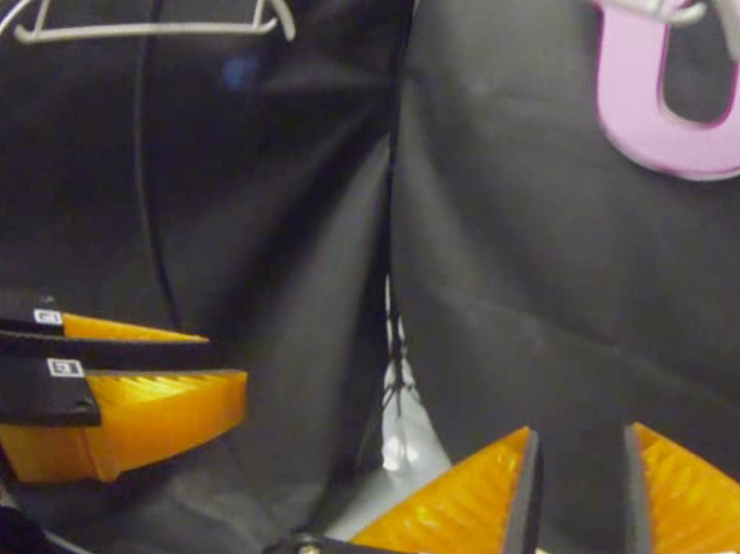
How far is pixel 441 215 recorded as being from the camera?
2.616 ft

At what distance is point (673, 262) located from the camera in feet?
1.61

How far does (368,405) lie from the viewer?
1.08 metres

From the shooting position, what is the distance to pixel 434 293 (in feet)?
2.86

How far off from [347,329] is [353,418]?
27.9 cm

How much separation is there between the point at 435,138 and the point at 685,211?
1.433 ft

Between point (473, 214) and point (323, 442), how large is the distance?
67.9 centimetres

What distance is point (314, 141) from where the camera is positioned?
77.0cm

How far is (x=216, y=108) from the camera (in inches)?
26.05

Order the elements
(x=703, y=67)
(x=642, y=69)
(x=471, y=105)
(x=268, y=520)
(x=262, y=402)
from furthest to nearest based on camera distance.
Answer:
(x=268, y=520), (x=262, y=402), (x=471, y=105), (x=642, y=69), (x=703, y=67)

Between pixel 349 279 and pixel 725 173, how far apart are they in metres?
0.68

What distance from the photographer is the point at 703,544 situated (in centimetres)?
6.1

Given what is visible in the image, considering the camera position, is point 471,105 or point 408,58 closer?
point 471,105

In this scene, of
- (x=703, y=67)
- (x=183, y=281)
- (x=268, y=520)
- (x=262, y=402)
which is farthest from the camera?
(x=268, y=520)

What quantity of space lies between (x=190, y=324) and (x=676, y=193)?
2.574 ft

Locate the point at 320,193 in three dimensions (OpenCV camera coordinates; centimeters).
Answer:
(-9.1, -15.8, 82.2)

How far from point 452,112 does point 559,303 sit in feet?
1.26

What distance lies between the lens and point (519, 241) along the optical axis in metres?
0.68

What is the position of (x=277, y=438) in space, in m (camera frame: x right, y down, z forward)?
(-0.230, 0.380, 0.976)

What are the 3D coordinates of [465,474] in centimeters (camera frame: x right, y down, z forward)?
(2.0, 5.8, 11.4)

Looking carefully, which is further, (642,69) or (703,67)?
(642,69)

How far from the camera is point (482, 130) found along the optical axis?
2.228 feet

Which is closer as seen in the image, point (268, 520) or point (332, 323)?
point (332, 323)
